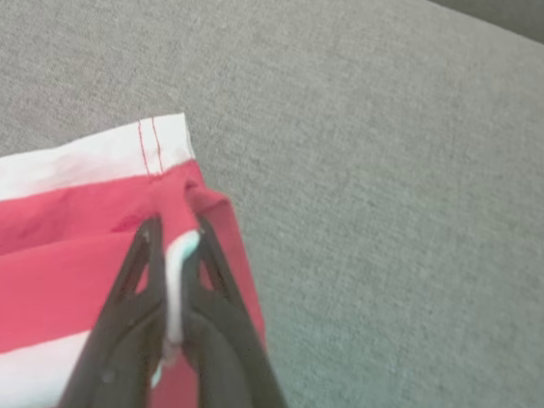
Please report the distance between the lens and the spot at (x=421, y=336). Give it in inches.
6.7

distance the spot at (x=288, y=118) and the spot at (x=531, y=263)
Give it in inches.
3.9

how far apart the spot at (x=381, y=243) and the spot at (x=453, y=381)
Give it in inches.
1.9

